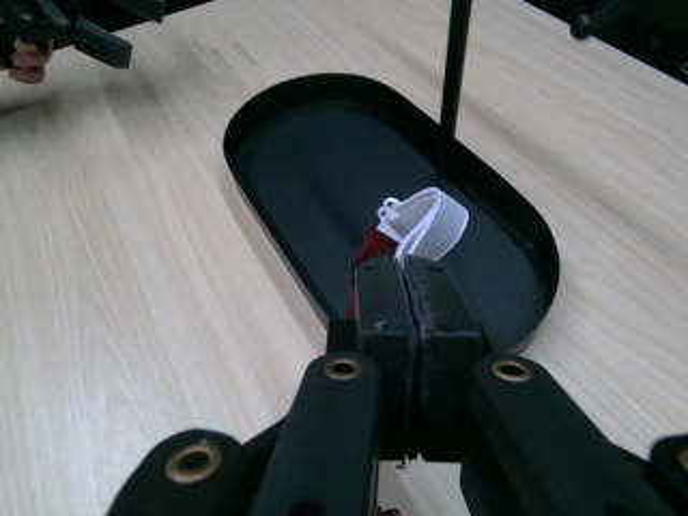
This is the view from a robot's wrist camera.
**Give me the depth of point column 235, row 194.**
Approximately 376 millimetres.

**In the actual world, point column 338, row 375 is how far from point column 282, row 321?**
The distance is about 234 millimetres.

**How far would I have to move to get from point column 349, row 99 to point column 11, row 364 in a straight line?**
329 millimetres or so.

